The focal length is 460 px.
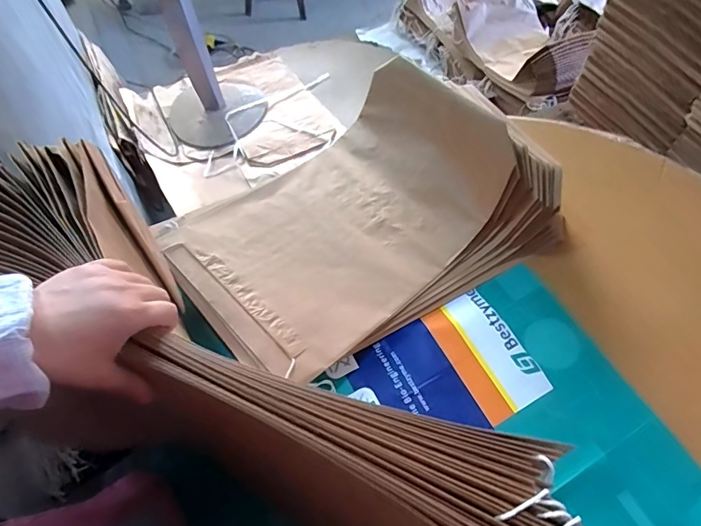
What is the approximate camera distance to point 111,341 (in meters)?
0.352

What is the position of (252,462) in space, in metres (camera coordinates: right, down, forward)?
(-0.138, 0.284, 0.664)

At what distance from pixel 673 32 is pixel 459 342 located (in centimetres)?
102.2

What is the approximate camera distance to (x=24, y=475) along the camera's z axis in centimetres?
79.6

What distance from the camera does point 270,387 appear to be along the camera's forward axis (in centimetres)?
35.0

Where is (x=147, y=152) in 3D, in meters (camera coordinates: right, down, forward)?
(-0.717, -0.392, 1.682)

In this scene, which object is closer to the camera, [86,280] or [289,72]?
[86,280]

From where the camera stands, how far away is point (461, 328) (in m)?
0.769

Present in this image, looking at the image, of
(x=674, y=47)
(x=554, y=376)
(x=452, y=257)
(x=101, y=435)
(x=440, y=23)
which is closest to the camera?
(x=101, y=435)

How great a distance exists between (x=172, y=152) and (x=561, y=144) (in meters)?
1.402

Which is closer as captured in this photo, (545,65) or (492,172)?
(492,172)

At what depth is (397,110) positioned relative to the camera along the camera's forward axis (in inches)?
34.63

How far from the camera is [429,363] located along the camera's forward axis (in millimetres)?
737

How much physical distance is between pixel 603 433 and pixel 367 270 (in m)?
0.452

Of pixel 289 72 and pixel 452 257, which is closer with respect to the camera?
pixel 452 257

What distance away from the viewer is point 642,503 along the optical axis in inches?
24.92

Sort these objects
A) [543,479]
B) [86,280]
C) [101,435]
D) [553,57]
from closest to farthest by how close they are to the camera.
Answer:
[543,479], [86,280], [101,435], [553,57]

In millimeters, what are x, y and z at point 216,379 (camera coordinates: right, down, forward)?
(-102, 89, 358)

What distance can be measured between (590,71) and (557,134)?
0.471m

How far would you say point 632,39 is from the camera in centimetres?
121.8

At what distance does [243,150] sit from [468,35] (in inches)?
38.09

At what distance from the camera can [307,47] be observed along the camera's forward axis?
202.6 centimetres

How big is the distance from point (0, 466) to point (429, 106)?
37.05 inches
